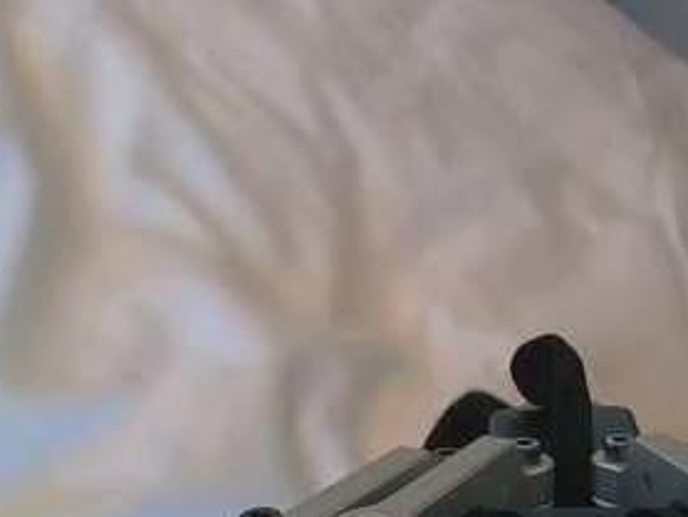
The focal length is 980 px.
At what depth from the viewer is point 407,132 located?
0.510 m

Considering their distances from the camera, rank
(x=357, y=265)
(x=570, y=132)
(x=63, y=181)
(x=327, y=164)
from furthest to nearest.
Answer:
(x=570, y=132) > (x=327, y=164) > (x=357, y=265) > (x=63, y=181)

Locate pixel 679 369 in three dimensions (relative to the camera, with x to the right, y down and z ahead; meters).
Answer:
(0.153, 0.051, 0.434)

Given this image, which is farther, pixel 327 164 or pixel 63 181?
pixel 327 164

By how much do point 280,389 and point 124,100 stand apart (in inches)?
6.07

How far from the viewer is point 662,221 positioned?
616 mm

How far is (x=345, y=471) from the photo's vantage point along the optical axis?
0.277 meters

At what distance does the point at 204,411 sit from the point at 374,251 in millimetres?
149

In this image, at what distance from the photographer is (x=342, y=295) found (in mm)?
366

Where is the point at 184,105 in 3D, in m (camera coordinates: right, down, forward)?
(-0.063, -0.063, 0.410)

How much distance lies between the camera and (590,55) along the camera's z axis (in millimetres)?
935

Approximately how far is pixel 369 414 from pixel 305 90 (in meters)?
0.226

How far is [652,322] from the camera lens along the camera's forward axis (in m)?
0.459

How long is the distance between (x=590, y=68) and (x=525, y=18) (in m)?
0.100

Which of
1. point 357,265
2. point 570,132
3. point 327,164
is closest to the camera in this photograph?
point 357,265

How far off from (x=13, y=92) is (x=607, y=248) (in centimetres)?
30.9

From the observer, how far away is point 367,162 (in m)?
0.464

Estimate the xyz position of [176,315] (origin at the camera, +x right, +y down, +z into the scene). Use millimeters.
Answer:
(-48, 17, 305)

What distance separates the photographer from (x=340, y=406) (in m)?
0.299

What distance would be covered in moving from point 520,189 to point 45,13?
9.89 inches

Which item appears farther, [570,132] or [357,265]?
[570,132]

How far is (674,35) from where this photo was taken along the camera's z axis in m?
3.255
